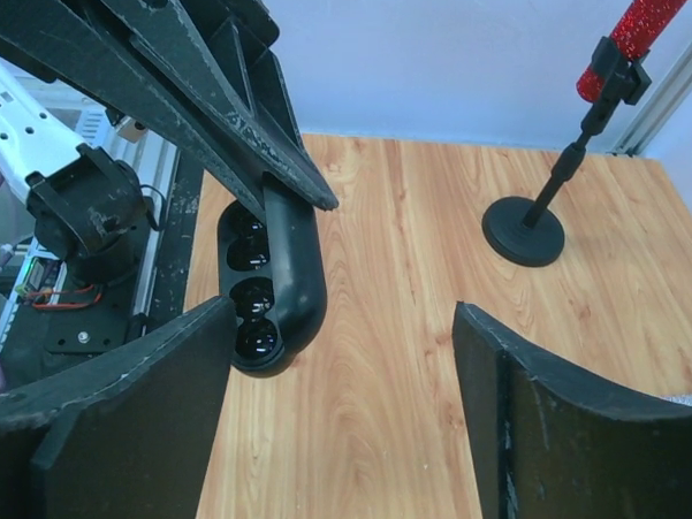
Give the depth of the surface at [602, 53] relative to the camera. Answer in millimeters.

approx. 474 mm

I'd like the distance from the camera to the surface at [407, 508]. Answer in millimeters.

approx. 435 mm

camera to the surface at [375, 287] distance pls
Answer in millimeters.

approx. 568 mm

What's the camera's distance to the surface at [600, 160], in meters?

approx. 0.761 m

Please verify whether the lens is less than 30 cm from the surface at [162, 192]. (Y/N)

N

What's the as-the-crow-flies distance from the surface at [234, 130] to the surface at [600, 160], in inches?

approx. 29.9 in

